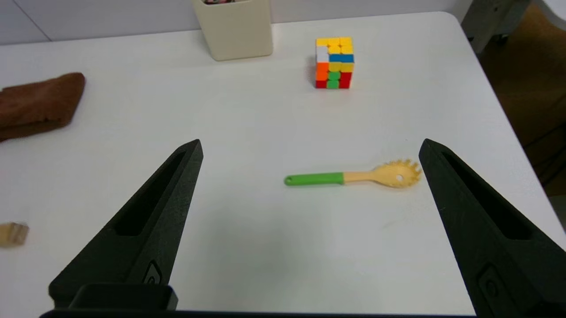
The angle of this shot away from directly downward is 29 deg.
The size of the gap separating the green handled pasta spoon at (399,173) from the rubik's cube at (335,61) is 14.4 cm.
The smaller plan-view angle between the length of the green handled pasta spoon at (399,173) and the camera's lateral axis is 0 deg.
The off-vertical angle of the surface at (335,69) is 1 deg.
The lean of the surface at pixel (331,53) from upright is 89 deg.
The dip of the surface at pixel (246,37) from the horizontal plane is 90 deg.
